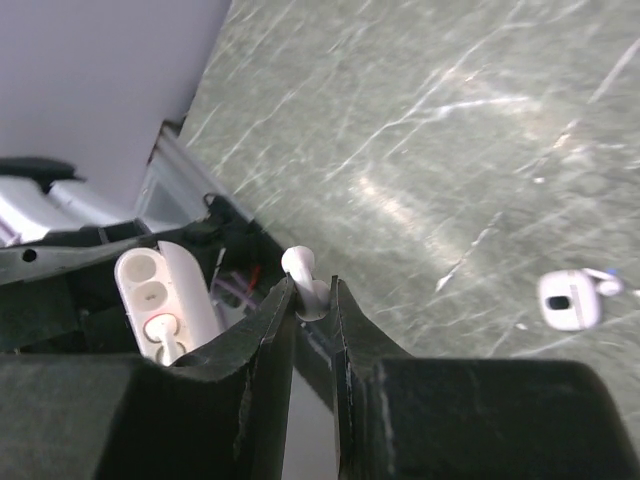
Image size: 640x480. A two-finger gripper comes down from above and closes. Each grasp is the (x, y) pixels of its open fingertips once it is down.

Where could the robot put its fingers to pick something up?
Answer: [[526, 285], [626, 308]]

